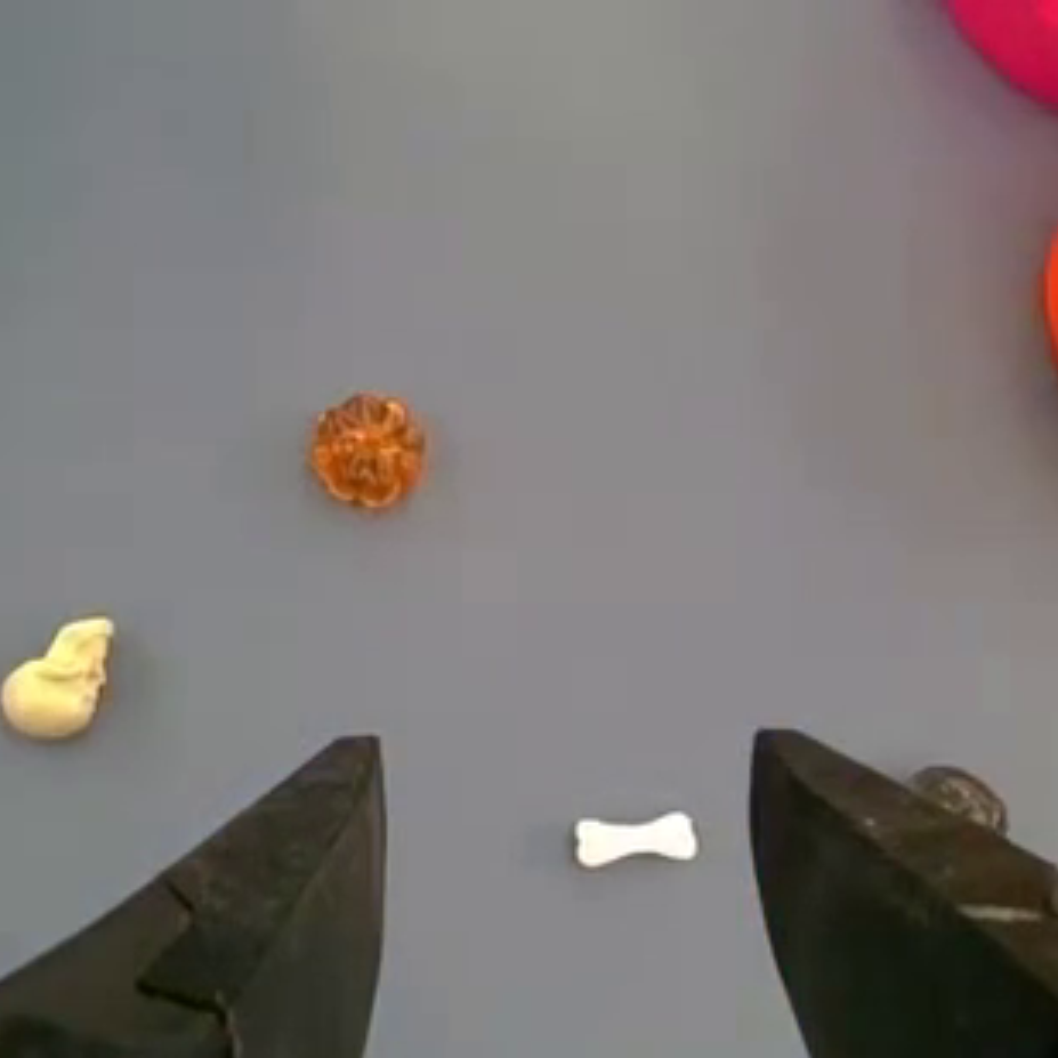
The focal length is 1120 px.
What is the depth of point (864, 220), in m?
0.28
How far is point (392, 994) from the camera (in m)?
0.21
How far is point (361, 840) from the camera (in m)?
0.09
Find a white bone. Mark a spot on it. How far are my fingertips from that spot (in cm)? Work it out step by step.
Where the fingertips would meet: at (564, 801), depth ≈ 10.9 cm
White bone: at (635, 837), depth ≈ 22.2 cm
Forward = object depth - fingertip depth = 22.2 - 10.9 = 11.3 cm
Right of the fingertips ≈ 2.5 cm
Down from the fingertips ≈ 2.6 cm
Distance = √(forward² + right² + down²) = √(11.3² + 2.5² + 2.6²) = 11.9 cm
